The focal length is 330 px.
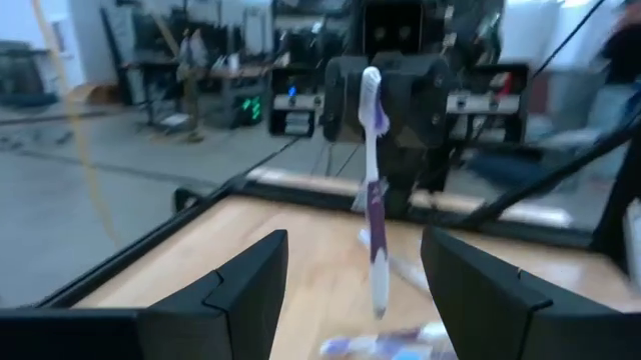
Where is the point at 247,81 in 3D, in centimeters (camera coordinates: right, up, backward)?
(-120.5, 163.1, -519.3)

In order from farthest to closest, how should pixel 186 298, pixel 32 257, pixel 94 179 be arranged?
pixel 94 179 > pixel 32 257 > pixel 186 298

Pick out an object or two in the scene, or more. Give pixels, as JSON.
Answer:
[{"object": "purple-white toothbrush", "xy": [376, 201]}]

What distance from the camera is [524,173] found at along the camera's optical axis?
68.54 inches

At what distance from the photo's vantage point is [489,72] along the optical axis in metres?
0.225

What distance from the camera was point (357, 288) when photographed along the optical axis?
0.450 m

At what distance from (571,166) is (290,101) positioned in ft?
1.651

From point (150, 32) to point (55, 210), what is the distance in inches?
108.77

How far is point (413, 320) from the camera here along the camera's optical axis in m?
0.398

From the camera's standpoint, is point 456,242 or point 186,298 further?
point 456,242

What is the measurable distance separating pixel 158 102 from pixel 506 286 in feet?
18.500

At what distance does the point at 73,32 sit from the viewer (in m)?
4.972

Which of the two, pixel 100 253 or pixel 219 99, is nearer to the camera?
pixel 100 253

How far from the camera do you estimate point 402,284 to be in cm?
46.0

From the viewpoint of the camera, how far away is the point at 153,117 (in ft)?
15.800

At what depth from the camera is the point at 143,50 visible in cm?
420.3

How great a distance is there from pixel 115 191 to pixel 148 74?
2.648 metres

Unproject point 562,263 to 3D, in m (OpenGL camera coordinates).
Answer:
(0.390, -0.131, -0.524)
